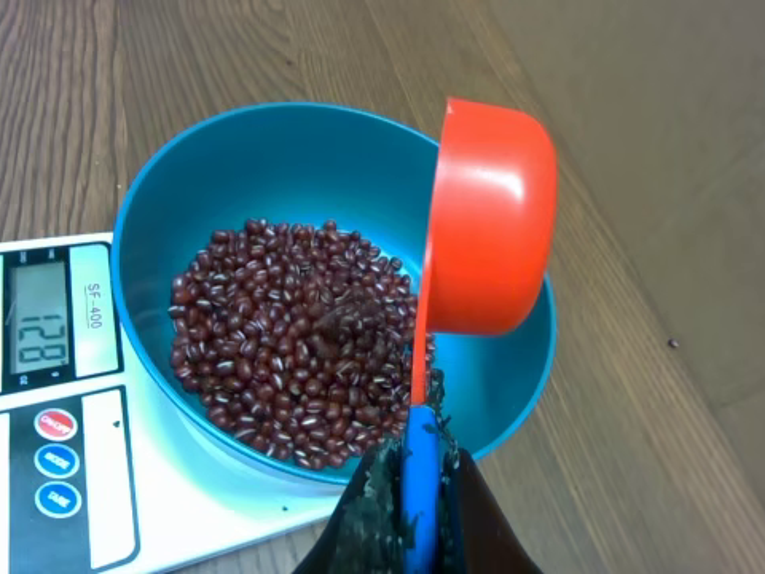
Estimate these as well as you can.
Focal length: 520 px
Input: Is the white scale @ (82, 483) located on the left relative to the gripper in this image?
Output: yes
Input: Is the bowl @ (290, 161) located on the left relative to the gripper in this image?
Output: yes
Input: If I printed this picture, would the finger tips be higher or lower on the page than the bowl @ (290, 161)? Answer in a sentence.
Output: The finger tips are lower in the picture.
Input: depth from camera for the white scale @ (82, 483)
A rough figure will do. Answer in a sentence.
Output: The white scale @ (82, 483) is at a depth of 193 mm.
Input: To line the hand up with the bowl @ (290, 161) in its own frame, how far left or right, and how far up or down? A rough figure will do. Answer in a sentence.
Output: In the gripper frame, pointing the fingers straight at the bowl @ (290, 161) calls for a shift of 69 mm left and 22 mm up.
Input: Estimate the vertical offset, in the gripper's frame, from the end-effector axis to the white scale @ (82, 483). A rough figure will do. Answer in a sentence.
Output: The up/down move of the end effector in its own frame that lines it up with the white scale @ (82, 483) is 78 mm down.
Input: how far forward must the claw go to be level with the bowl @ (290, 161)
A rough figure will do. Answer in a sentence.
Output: The remaining forward travel before the fingers are even with the bowl @ (290, 161) is 175 mm.
